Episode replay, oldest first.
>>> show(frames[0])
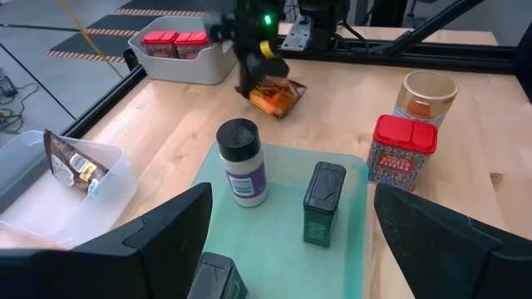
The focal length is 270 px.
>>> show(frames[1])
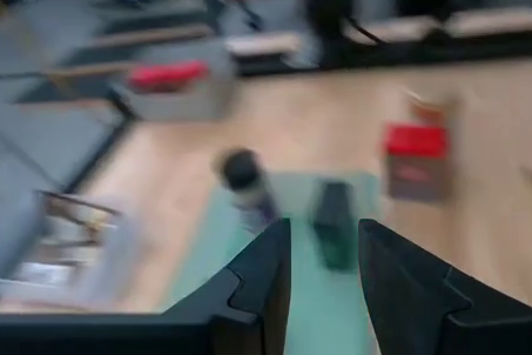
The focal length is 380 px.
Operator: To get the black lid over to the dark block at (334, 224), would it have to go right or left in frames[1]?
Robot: right
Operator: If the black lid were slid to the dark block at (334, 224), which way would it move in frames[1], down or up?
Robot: down
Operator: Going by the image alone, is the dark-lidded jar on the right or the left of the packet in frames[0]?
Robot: right
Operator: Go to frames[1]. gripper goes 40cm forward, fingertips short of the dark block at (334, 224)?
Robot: no
